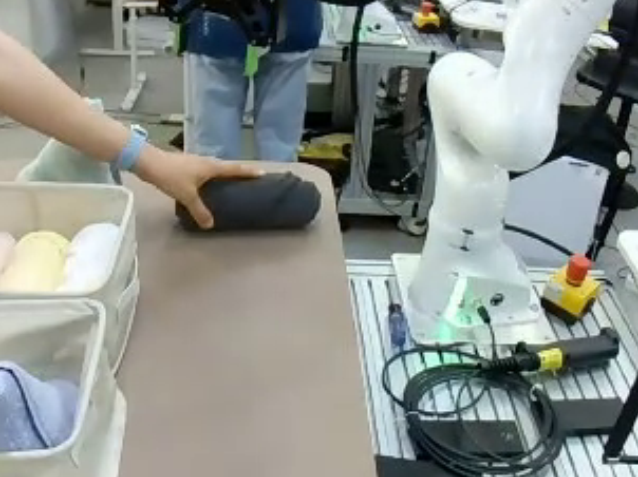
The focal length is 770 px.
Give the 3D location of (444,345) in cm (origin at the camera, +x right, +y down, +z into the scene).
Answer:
(19.3, 15.9, 114.9)

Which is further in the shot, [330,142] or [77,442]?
[330,142]

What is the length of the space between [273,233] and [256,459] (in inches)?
16.75

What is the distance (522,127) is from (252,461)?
0.551m

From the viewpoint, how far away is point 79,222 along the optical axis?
94.1 centimetres

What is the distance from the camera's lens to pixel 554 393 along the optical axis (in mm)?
1082

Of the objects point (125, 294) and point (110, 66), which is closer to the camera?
point (125, 294)

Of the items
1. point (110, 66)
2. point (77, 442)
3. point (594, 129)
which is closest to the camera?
point (77, 442)

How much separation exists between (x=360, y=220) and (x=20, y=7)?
6.671 feet

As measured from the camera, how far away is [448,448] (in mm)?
953

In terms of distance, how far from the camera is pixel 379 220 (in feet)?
9.871

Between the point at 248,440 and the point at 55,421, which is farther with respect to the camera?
the point at 248,440

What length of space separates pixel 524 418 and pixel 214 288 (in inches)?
18.44

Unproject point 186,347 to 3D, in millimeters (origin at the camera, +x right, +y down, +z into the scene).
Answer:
(-154, 127, 881)

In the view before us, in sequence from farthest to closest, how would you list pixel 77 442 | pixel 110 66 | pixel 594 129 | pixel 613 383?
pixel 110 66, pixel 594 129, pixel 613 383, pixel 77 442

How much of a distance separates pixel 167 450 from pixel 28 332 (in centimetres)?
18.7

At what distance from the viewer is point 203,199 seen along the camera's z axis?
3.515 ft

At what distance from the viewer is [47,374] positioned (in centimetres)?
76.4

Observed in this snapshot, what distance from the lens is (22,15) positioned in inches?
140.01

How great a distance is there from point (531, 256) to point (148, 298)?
1.947 meters

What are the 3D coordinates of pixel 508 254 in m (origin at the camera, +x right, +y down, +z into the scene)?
(0.294, 0.020, 1.169)

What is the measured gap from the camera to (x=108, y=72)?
4142 millimetres

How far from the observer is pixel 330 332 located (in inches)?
36.71
